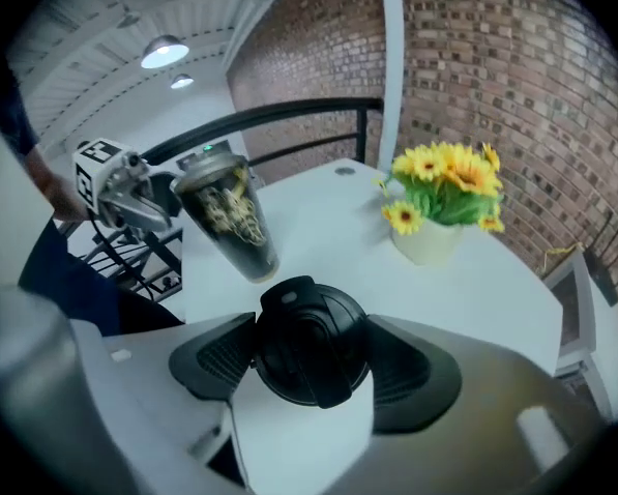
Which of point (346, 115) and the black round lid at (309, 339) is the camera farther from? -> point (346, 115)
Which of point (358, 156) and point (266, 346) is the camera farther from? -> point (358, 156)
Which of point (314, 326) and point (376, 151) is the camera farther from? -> point (376, 151)
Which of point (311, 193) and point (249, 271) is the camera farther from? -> point (311, 193)
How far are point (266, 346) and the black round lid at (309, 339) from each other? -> 1.3 in
